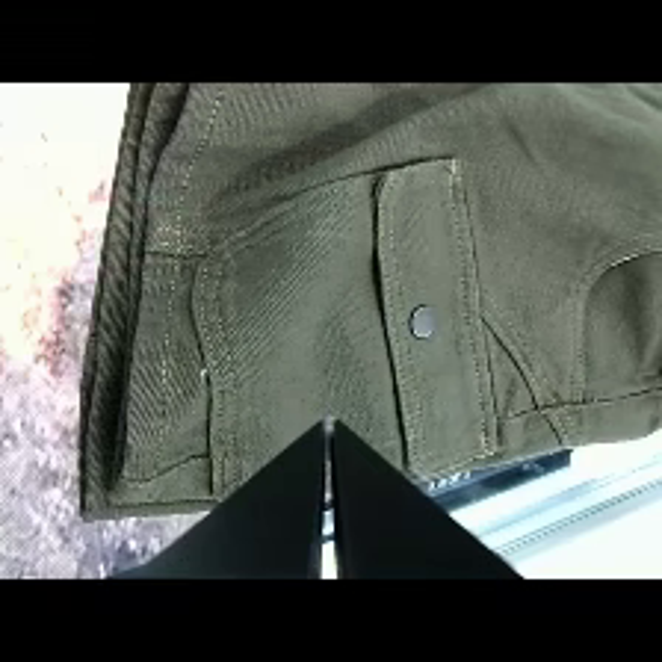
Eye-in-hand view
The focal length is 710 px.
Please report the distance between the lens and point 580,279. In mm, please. It's about 387 millimetres away.
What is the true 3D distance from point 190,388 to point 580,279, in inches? The distance is about 8.9 inches.
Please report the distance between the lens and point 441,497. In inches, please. Approximately 15.8 inches.
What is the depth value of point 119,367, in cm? Depth: 28.0 centimetres.
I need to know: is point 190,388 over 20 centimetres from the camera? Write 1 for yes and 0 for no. 1
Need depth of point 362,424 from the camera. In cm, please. The camera is 33.4 centimetres from point 362,424.
